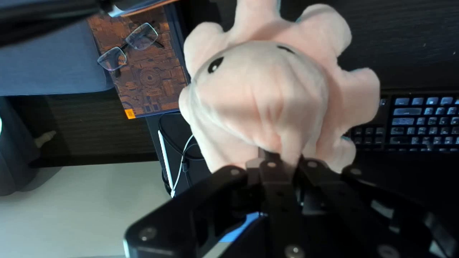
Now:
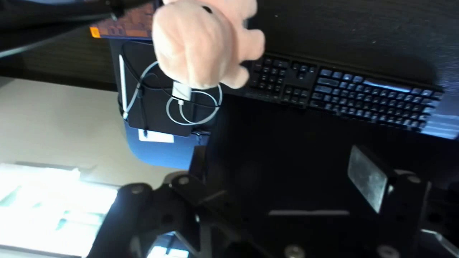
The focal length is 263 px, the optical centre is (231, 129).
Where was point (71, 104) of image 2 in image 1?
[115, 182]
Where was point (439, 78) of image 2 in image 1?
out of view
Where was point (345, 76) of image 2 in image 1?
[429, 101]
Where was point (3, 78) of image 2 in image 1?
[52, 168]
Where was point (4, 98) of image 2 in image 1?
[53, 188]
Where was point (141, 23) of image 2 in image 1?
[176, 94]
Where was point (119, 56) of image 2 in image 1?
[158, 131]
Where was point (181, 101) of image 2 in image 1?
hidden
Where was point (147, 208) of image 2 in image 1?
on the gripper
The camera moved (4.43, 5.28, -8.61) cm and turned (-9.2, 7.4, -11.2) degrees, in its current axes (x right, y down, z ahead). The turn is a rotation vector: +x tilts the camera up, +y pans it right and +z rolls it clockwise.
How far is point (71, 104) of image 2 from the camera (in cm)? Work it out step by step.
Match in image 1: (115, 182)
Lens distortion: small
With the camera's turn undone = (115, 182) rotated by (9.2, -7.4, 11.2) degrees = (69, 113)
Parallax in y = 113 − 104 = 9 px, too small to triangulate
Estimated depth ≈ 125.3 cm
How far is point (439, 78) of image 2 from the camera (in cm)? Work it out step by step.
Match in image 1: out of view, so can't triangulate
Estimated depth ≈ 60.0 cm
